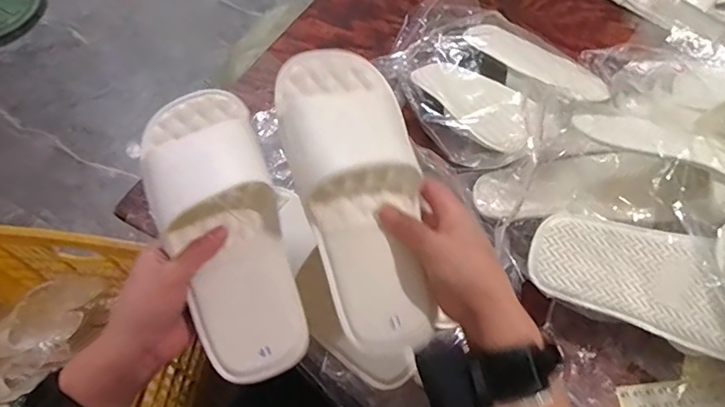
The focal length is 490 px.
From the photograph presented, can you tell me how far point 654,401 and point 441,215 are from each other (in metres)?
0.323

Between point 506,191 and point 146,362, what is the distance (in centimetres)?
41.6

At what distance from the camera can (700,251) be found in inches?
18.23

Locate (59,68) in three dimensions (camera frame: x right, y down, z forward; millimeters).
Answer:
(-1058, -472, 1705)

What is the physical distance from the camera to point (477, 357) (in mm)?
371

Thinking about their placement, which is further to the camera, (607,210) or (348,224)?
(607,210)

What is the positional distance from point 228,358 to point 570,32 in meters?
0.738

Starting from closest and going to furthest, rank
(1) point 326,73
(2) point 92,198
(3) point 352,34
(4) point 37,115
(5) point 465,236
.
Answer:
(5) point 465,236 < (1) point 326,73 < (3) point 352,34 < (2) point 92,198 < (4) point 37,115

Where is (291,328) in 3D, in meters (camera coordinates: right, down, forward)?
(-0.059, 0.104, 0.405)

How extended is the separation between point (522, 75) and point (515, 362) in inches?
15.22

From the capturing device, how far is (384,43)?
789 millimetres

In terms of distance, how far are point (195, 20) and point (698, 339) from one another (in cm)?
196.6

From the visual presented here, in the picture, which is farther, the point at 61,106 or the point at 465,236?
the point at 61,106

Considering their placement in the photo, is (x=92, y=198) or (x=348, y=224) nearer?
(x=348, y=224)

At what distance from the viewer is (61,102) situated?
1.719 meters

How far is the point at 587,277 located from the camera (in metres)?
0.492

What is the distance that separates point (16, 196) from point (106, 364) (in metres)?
1.301

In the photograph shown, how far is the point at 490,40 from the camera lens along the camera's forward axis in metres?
0.651

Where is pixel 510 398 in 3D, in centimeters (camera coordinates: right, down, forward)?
(10.5, 13.8, 34.7)

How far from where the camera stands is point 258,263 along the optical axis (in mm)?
416

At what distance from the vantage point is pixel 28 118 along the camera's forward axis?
1.672 meters

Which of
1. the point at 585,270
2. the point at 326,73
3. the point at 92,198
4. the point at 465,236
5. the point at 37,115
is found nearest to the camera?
the point at 465,236

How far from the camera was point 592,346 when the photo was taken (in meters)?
0.527
